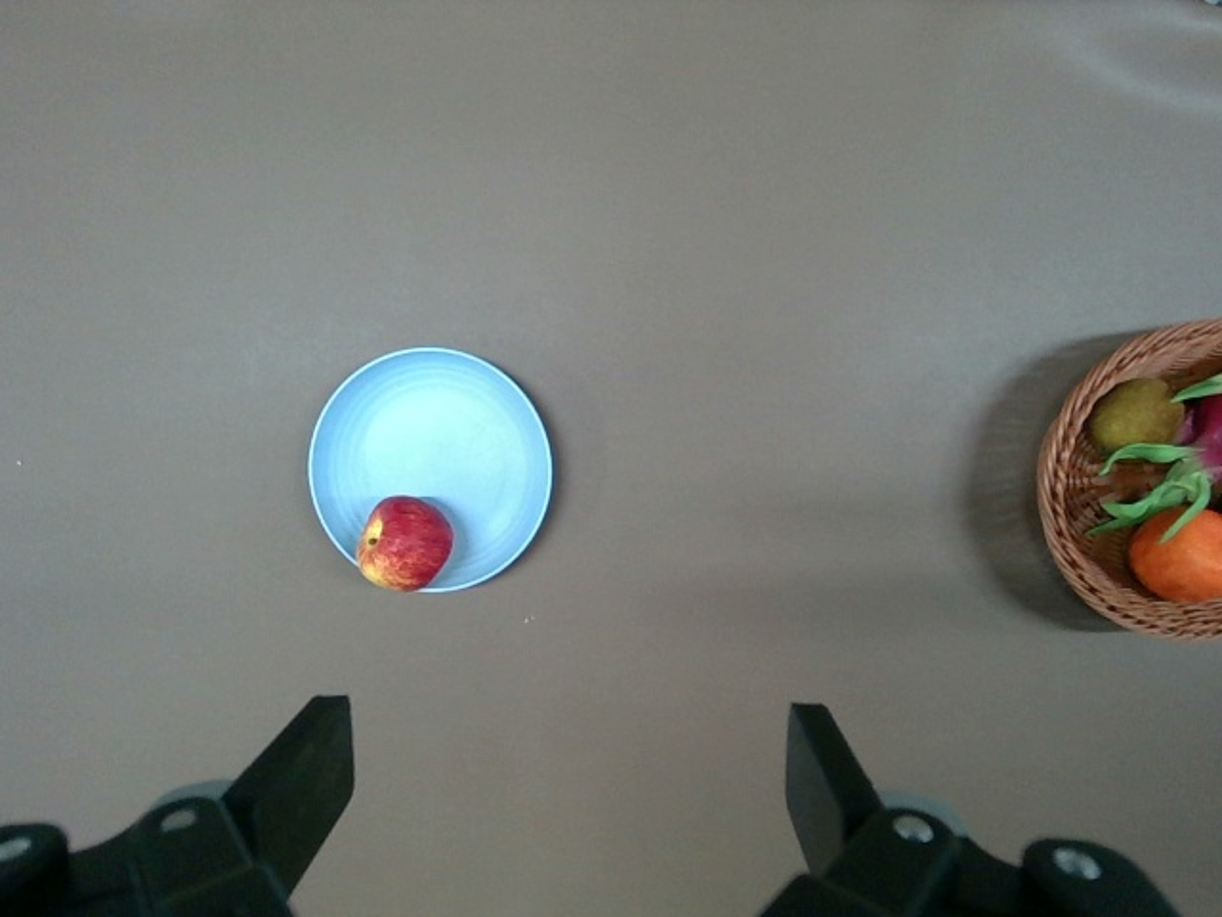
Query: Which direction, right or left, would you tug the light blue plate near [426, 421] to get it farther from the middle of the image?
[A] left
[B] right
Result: A
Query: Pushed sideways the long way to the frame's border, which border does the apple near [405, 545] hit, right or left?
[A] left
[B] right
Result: B
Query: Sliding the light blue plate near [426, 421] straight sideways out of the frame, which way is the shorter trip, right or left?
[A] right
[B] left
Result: B
